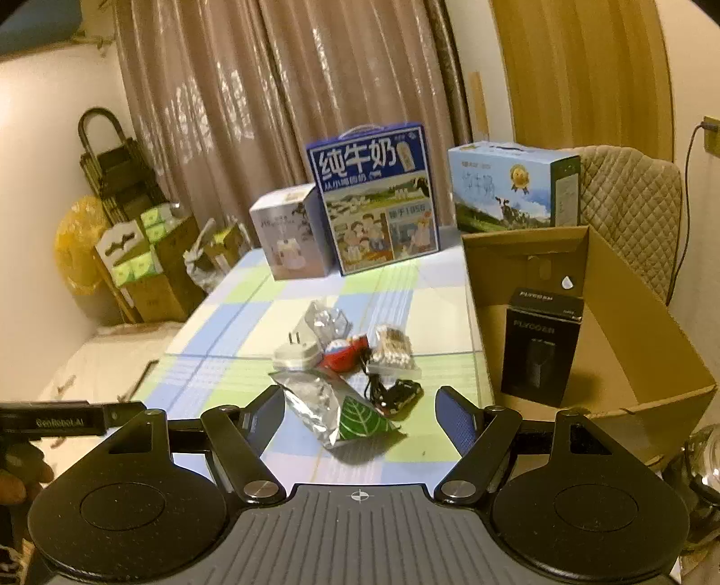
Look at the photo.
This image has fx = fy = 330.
The black carton at (538, 344) vs the silver foil pouch at (321, 407), which is nearer the lens? The black carton
What is the Euclidean distance between the open cardboard box at (630, 342) and the silver foil pouch at (321, 407) in millimetres? 406 millimetres
At what distance from the camera does the open cardboard box at (630, 342) appear in millimetres? 325 millimetres
What margin of depth does point (281, 95) have over point (416, 461) in millimetres? 1047 millimetres
Point (615, 404) — depth in millimetres? 315 millimetres
